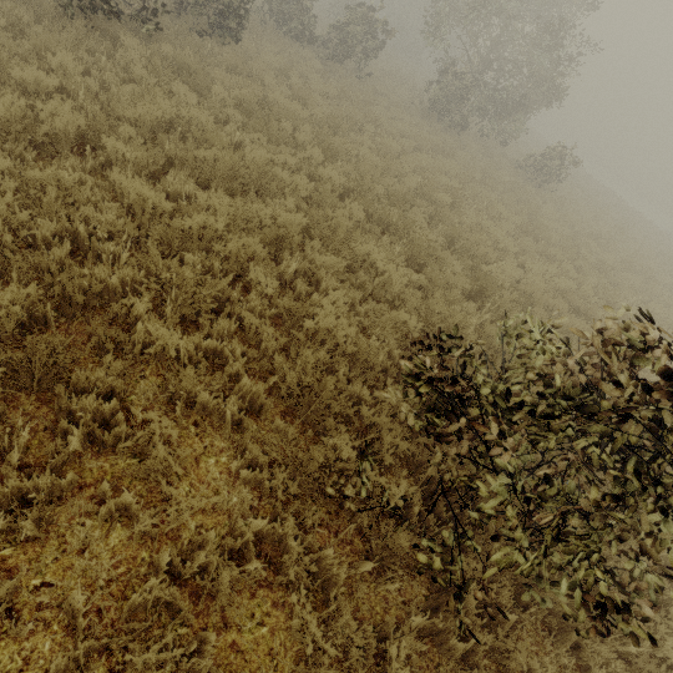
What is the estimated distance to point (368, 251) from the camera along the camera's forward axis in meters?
6.71

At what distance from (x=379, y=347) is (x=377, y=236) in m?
3.43

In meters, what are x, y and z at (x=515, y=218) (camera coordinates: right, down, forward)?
(5.84, -3.84, 13.07)

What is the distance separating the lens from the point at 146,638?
2.62 m

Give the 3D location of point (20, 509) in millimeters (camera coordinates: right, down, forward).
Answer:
(-2135, 1168, 2677)

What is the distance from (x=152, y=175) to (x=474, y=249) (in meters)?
6.92

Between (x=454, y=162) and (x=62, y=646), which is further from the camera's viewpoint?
(x=454, y=162)

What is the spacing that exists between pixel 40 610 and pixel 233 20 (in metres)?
15.9

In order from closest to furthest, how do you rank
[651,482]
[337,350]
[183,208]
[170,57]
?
1. [651,482]
2. [337,350]
3. [183,208]
4. [170,57]

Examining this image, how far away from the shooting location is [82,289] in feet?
13.4

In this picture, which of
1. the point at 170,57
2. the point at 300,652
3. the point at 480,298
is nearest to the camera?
the point at 300,652

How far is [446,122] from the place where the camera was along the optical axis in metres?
20.0

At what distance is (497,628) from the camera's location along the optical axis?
3445 mm

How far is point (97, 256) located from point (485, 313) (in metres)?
6.57

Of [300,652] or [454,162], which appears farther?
[454,162]

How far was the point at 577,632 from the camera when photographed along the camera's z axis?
3215 mm

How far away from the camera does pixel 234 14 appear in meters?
12.4

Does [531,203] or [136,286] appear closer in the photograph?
[136,286]

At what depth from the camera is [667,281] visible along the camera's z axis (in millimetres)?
17037

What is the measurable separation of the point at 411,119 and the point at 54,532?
1849 centimetres

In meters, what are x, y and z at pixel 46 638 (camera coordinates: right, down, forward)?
(-1.79, 1.86, 2.43)

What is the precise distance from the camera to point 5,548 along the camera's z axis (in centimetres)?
263
